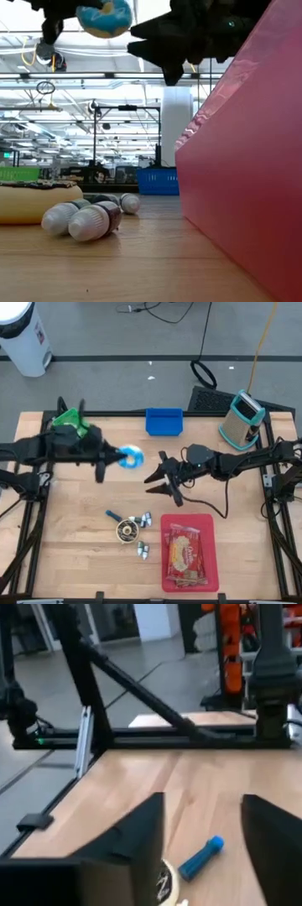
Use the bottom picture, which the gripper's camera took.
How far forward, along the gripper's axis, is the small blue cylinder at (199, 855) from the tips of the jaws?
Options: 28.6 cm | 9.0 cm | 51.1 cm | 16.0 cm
16.0 cm
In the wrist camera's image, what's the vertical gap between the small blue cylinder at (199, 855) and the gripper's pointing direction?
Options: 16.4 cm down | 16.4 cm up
16.4 cm down
